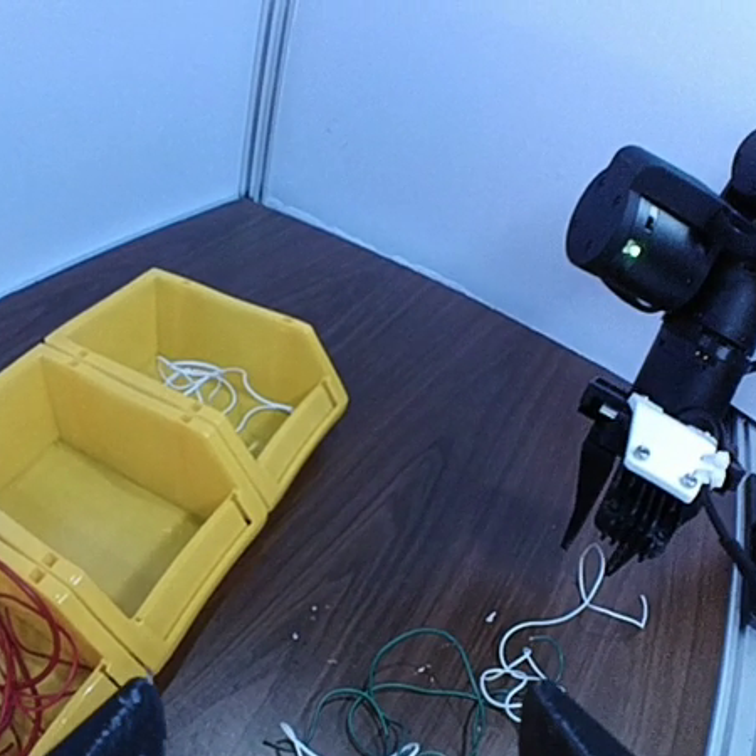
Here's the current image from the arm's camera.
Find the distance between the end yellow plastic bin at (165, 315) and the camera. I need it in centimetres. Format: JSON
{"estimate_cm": 42.8}
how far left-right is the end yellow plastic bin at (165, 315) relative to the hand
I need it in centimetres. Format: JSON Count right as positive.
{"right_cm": -13.9}
